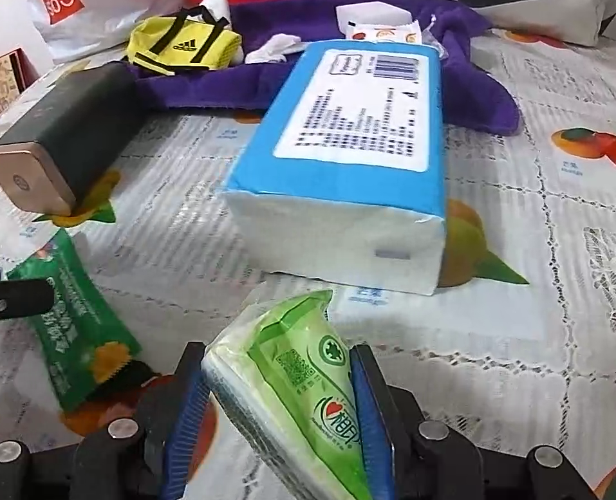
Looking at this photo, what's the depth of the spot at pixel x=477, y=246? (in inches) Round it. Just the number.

8

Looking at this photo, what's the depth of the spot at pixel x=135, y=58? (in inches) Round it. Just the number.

13

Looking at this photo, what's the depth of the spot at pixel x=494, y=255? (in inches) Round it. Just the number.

8

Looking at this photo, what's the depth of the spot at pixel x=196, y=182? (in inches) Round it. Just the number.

10

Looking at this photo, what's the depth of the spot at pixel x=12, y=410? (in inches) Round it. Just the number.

6

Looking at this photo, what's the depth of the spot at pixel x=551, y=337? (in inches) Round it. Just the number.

6

